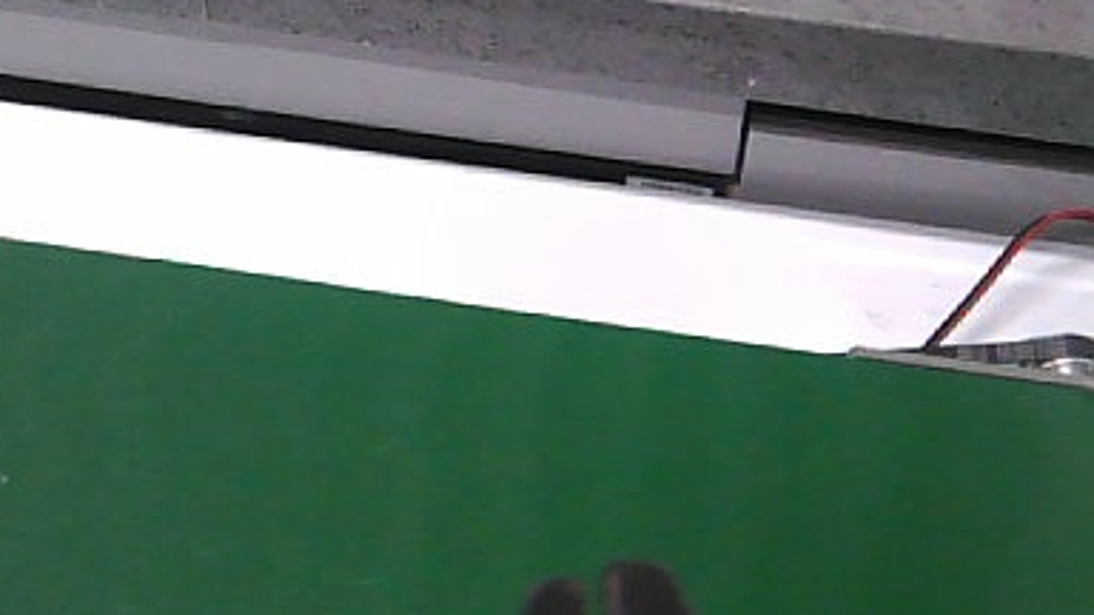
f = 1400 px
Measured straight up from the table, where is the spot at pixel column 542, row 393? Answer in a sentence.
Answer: The spot at pixel column 542, row 393 is 2.7 in above the table.
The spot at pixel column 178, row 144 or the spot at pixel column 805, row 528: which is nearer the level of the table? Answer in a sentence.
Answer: Of the spot at pixel column 178, row 144 and the spot at pixel column 805, row 528, the spot at pixel column 178, row 144 is lower.
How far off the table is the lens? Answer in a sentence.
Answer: The camera is 13.2 in above the table.
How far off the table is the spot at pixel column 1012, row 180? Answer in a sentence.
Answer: Measured up from the table, the spot at pixel column 1012, row 180 is at 0.9 in.
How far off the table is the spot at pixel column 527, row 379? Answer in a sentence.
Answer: Relative to the table, the height of the spot at pixel column 527, row 379 is 2.7 in.
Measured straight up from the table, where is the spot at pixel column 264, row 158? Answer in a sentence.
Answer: Relative to the table, the height of the spot at pixel column 264, row 158 is 0.0 in.
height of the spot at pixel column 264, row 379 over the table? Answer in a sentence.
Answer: Measured up from the table, the spot at pixel column 264, row 379 is at 2.7 in.
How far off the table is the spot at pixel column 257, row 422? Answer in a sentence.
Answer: Relative to the table, the height of the spot at pixel column 257, row 422 is 2.7 in.
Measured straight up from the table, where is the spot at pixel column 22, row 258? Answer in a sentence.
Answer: Relative to the table, the height of the spot at pixel column 22, row 258 is 2.7 in.
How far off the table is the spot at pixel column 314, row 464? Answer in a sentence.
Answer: Relative to the table, the height of the spot at pixel column 314, row 464 is 2.7 in.
